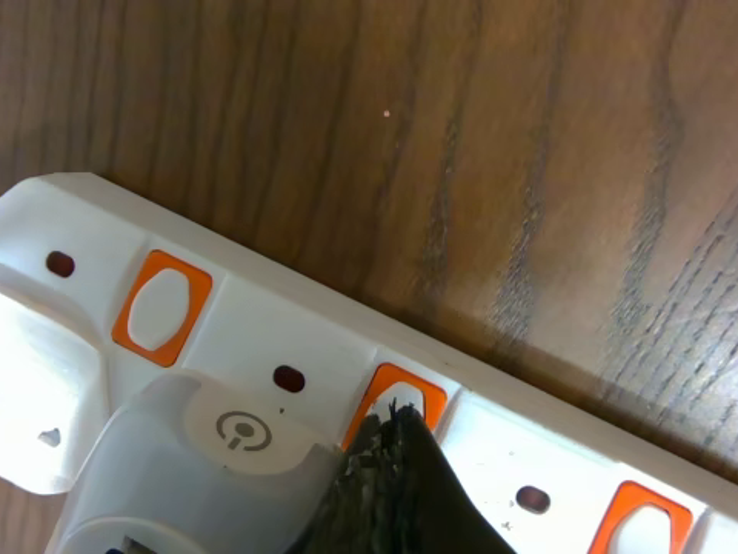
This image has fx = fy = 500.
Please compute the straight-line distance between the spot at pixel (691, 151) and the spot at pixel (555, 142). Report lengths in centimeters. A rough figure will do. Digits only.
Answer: 3
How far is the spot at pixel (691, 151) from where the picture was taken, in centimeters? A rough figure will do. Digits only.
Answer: 10
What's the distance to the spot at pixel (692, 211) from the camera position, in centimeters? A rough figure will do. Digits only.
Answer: 10
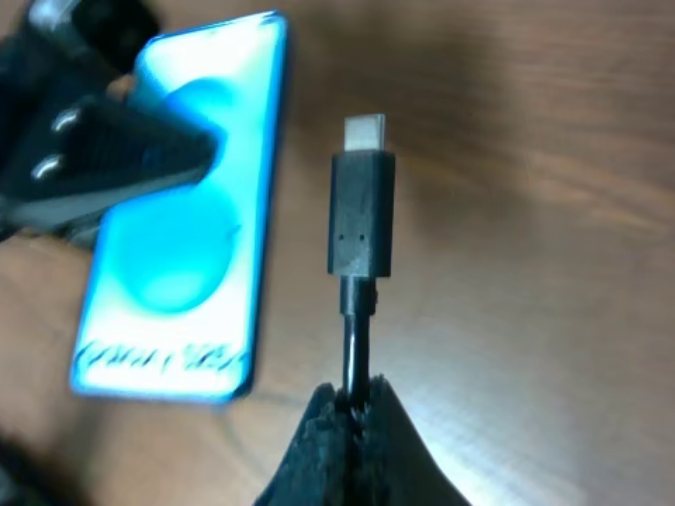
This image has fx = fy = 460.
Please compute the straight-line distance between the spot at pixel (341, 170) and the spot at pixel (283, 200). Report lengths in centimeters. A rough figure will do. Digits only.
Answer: 28
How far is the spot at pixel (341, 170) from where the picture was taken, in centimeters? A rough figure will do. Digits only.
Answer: 10
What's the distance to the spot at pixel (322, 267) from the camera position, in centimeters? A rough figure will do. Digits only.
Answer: 35
